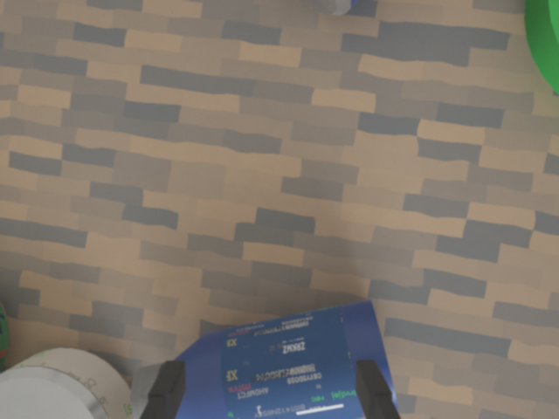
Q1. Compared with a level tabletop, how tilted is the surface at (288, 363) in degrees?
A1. 27°

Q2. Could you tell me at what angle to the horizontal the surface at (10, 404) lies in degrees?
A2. 0°

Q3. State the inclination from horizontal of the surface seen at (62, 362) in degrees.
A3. 90°

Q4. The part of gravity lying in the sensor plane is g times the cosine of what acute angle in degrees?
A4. 83°

